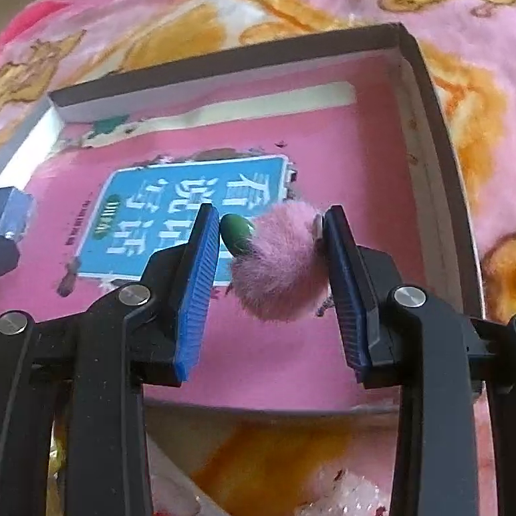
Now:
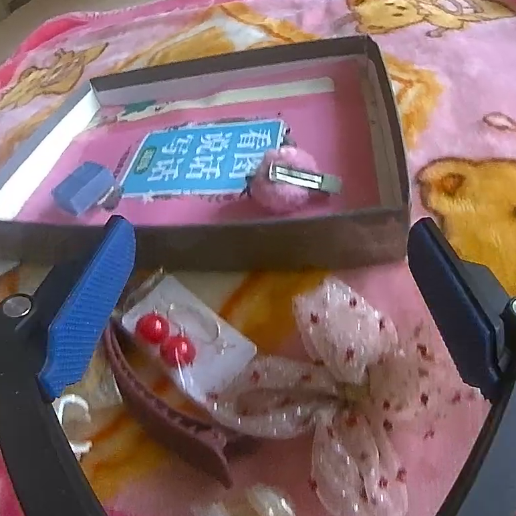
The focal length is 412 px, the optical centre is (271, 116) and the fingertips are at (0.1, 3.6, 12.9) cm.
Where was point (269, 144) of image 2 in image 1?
[267, 199]
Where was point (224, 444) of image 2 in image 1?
out of view
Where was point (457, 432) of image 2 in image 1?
out of view
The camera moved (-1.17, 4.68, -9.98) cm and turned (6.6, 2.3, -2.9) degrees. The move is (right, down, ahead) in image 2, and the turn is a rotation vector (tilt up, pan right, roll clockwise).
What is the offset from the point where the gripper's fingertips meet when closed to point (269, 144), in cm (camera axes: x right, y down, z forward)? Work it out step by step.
Same point in image 1: (267, 199)
Lens distortion: small
With the camera's turn undone = (267, 199) rotated by (-6.6, -2.3, 2.9) degrees = (244, 249)
Parallax in y = 249 - 144 = 105 px
Pixels from centre = 249 - 116 = 133 px
Depth = (focal length * move down - pixels from centre * move ahead) / parallax = (412 * 4.68 - 133 * (-9.98)) / 105 = (1928.16 - (-1327.34)) / 105 = 3255.5 / 105 = 31.0 cm
Right of the camera = (x - centre x) * depth / focal length = (269 - 271) * 31.0 / 412 = -0.2 cm
Down from the camera = (y - centre y) * depth / focal length = (144 - 116) * 31.0 / 412 = 2.1 cm
From the fingertips = (right, down, depth) - fingertips = (-0.2, 2.1, 31.0) - (0.1, 3.6, 12.9) = (-0.3, -1.5, 18.1) cm
If I closed now, would that point be between the fingertips? no
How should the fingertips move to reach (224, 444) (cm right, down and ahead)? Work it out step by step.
Same point in image 1: out of view, so can't triangulate
Depth ≈ 12.1 cm
Right of the camera ≈ -1.8 cm
Down from the camera ≈ 12.8 cm
From the fingertips = (right, down, depth) - fingertips = (-1.8, 12.8, 12.1) - (0.1, 3.6, 12.9) = (-1.9, 9.2, -0.8) cm
If I closed now, would that point be between the fingertips? no
